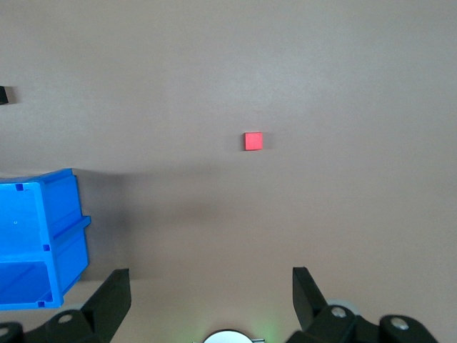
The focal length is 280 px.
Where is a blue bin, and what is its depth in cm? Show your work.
Pixel: (43, 249)
Endpoints: (45, 174), (45, 307)
Span in the image = 307 - 174 = 133 px
Real span ≈ 25.3 cm
Distance = focal length * real span / span in the image = 280 * 25.3 / 133 = 53.3 cm
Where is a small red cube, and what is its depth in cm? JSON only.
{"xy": [253, 138], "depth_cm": 58.1}
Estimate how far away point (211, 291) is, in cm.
68.3
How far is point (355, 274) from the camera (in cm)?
67.2
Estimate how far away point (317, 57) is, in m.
0.579
